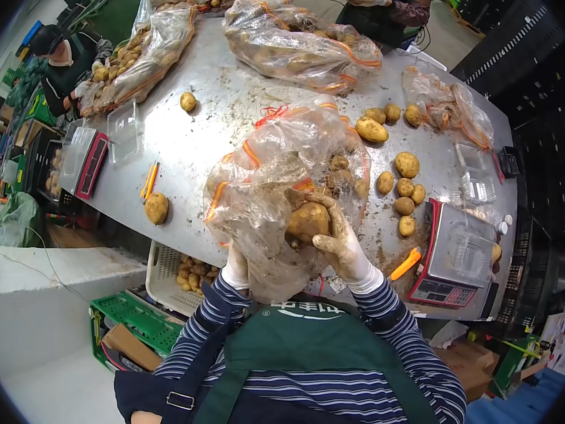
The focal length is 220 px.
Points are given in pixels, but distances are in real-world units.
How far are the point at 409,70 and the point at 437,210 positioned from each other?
0.585 metres

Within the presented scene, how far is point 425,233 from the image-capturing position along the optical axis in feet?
2.010

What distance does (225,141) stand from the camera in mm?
674

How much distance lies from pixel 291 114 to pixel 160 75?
0.657 meters

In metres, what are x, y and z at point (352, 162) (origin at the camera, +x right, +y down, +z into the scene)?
(0.214, -0.151, 0.629)

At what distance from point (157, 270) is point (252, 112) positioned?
0.895 metres

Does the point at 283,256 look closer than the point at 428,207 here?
Yes

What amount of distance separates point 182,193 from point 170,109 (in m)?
0.363

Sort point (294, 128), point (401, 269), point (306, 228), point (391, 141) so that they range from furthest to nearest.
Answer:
point (391, 141)
point (401, 269)
point (294, 128)
point (306, 228)

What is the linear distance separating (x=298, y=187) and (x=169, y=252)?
103.3cm

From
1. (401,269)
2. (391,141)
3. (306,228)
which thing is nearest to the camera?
(306,228)

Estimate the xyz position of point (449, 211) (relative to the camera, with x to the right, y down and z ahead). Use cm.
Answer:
(49.7, -0.1, 50.8)

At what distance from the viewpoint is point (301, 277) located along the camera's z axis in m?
0.355

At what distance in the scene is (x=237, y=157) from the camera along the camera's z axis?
604 millimetres

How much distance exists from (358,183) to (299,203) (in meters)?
0.377

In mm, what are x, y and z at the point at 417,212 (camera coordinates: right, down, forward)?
(442, 1, 616)

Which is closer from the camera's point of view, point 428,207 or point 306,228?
point 306,228

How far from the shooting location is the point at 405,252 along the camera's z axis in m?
0.604

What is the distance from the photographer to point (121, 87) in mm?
590

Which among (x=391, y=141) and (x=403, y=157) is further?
(x=391, y=141)

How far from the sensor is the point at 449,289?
0.517m

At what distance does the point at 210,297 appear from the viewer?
32.4 cm

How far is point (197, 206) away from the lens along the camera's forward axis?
0.648 metres
